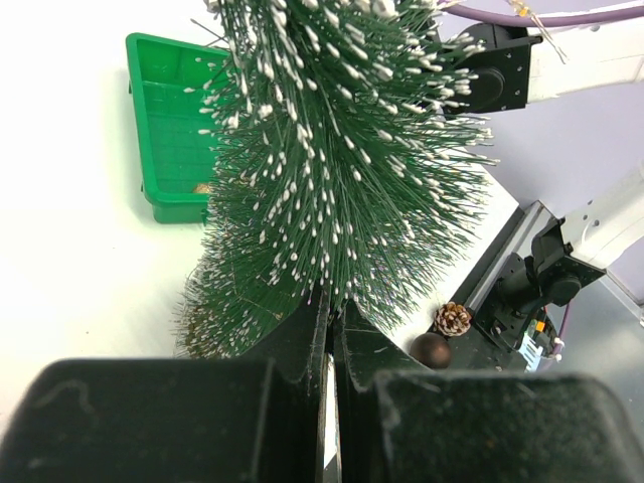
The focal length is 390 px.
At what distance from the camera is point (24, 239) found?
13.73 inches

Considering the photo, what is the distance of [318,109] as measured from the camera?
11.0cm

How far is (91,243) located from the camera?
37.4cm

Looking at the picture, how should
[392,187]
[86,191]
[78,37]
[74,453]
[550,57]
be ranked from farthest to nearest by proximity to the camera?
[78,37] > [86,191] > [550,57] > [392,187] > [74,453]

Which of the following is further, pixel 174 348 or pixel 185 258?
pixel 185 258

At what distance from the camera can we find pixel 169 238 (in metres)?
0.413

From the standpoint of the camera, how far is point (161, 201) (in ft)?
1.203

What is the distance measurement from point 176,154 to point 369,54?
418 millimetres

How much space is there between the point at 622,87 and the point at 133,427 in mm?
833

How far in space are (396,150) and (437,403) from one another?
0.098 metres

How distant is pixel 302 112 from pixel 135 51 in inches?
17.27

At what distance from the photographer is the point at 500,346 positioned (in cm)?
54.1

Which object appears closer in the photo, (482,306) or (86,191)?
(86,191)

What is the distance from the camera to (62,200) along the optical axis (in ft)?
1.253

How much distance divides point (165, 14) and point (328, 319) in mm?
655

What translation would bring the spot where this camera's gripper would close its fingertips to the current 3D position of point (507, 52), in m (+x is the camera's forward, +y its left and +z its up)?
(0.166, -0.145, 0.173)

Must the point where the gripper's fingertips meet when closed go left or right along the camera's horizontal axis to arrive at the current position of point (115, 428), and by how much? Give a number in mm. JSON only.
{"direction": "left", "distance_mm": 18}

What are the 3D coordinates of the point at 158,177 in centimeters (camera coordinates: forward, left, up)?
(44.3, 19.1, 7.3)

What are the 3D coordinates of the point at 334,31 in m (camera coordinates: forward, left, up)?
(0.097, -0.002, 0.052)

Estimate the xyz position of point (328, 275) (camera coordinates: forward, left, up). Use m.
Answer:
(0.133, 0.000, -0.011)

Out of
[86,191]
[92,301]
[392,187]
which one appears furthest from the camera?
[86,191]

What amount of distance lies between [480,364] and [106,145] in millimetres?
527

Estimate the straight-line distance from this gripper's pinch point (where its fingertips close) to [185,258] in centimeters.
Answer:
30.0

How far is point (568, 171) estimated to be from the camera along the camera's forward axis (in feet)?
2.483

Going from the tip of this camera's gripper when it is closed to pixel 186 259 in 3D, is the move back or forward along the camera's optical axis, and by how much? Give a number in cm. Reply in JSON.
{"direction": "forward", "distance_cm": 26.0}

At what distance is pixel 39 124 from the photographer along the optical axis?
1.350 feet

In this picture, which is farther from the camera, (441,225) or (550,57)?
(550,57)
